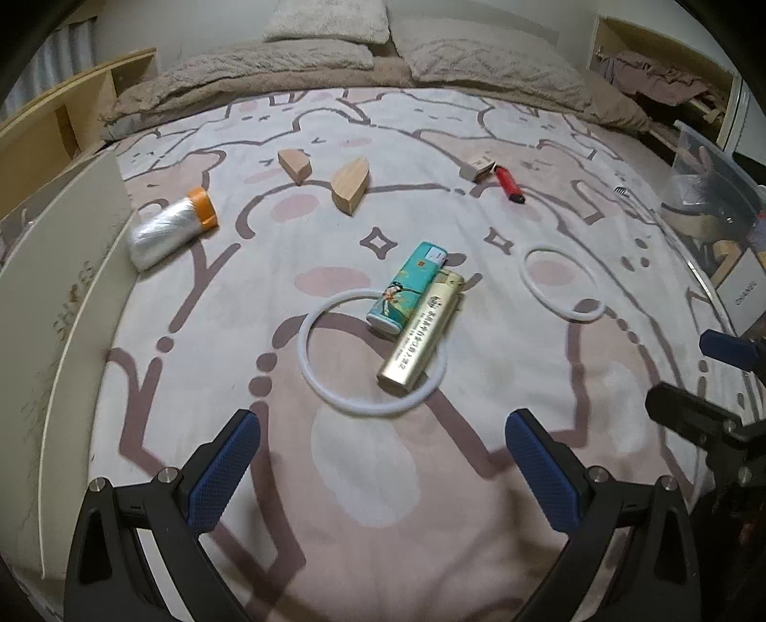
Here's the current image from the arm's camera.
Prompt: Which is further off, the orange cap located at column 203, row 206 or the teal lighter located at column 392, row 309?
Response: The orange cap.

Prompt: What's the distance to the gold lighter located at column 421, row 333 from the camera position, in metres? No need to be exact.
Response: 0.16 m.

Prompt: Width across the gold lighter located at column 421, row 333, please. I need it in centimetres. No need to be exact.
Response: 2 cm.

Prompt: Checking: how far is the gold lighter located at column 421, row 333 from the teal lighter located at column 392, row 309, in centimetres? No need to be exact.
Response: 2 cm.

